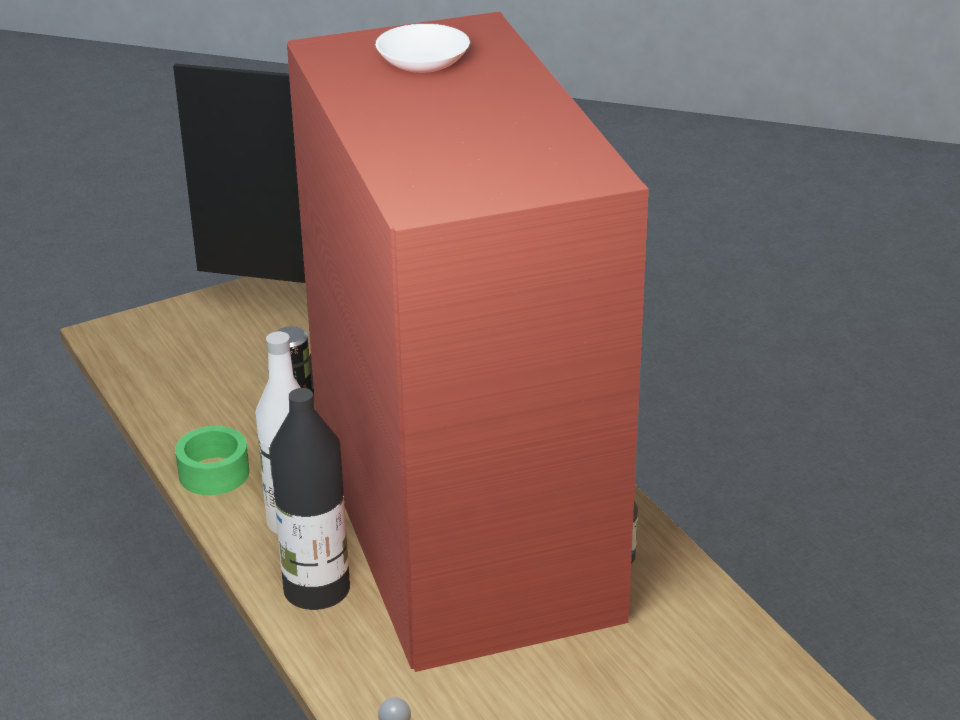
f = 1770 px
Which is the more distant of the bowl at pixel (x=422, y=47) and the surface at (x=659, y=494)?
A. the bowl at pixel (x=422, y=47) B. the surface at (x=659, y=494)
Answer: B.
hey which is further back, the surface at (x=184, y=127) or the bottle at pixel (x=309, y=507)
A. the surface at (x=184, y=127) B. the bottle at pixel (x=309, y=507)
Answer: A.
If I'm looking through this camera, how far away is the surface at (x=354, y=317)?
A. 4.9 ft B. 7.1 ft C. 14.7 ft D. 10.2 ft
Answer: B.
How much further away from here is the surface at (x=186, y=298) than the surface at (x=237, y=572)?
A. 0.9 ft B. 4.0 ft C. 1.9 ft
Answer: C.
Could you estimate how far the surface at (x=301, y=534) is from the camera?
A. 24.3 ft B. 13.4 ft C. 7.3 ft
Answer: C.
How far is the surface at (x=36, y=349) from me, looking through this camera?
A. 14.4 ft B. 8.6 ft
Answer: A.
